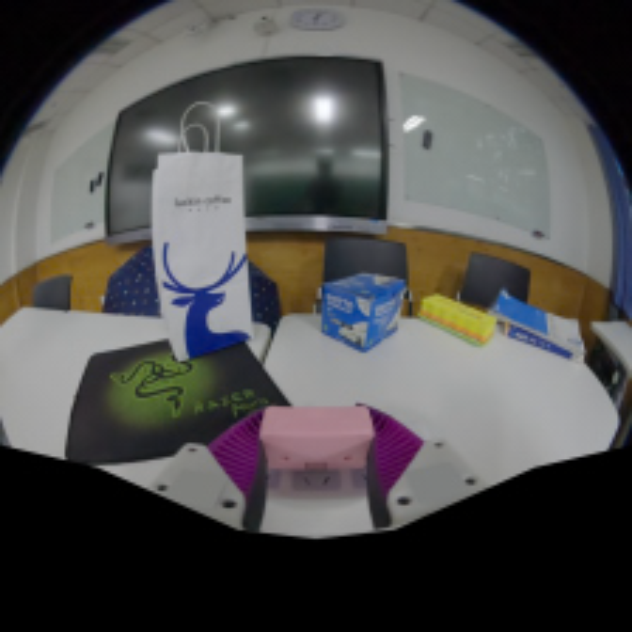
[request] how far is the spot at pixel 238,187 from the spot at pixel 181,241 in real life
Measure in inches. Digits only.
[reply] 4.3
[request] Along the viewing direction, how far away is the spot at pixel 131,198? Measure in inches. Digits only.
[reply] 45.4
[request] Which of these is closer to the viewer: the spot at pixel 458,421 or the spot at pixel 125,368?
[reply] spot at pixel 458,421
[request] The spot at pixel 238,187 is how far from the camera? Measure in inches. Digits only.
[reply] 11.9
